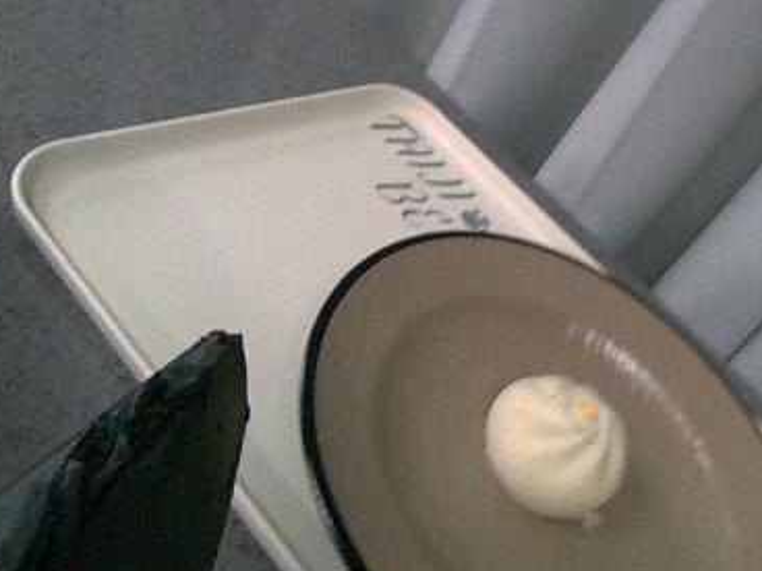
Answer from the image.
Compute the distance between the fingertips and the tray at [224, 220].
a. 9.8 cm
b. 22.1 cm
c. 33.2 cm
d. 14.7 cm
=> c
